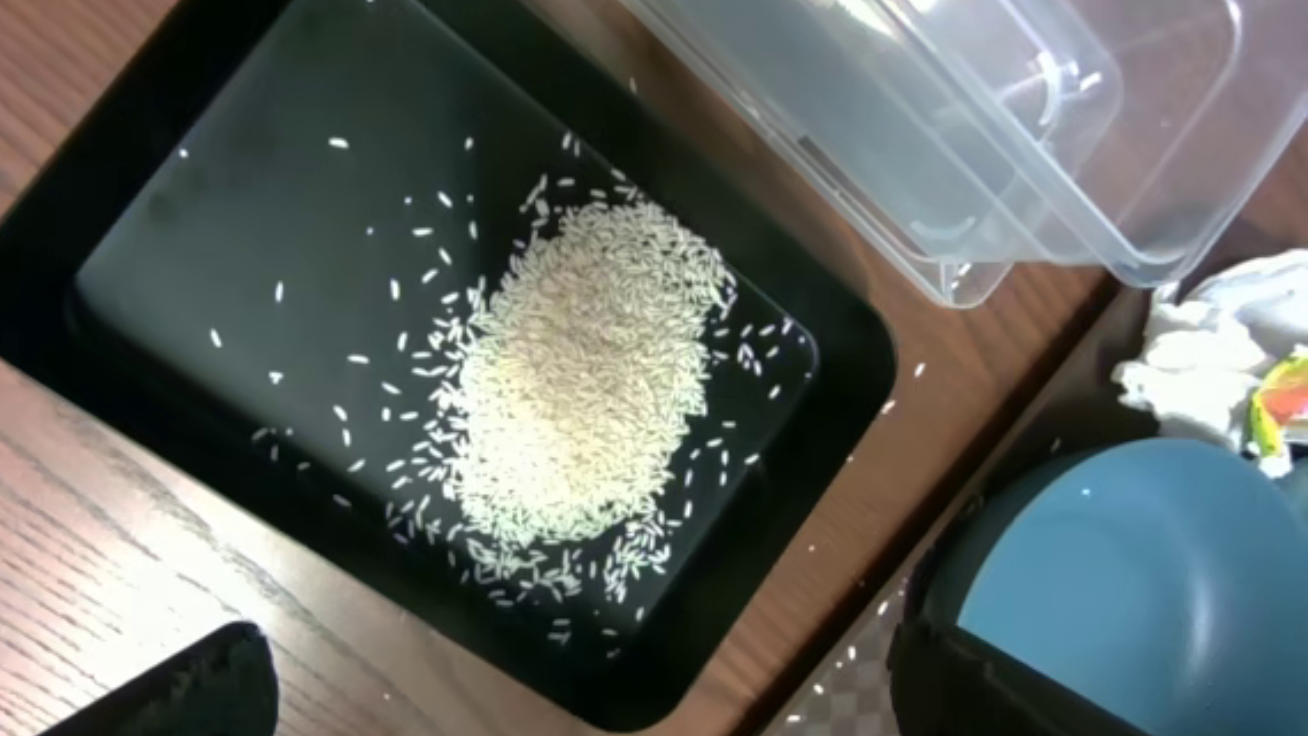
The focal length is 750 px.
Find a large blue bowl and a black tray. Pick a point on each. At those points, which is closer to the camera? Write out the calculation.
Large blue bowl: at (1127, 573), depth ~ 36.1 cm
Black tray: at (196, 201), depth ~ 25.9 cm
Comparison: 25.9 < 36.1
Closer to the camera: black tray
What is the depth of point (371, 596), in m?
0.288
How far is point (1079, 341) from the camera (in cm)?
35.2
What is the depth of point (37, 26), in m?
0.243
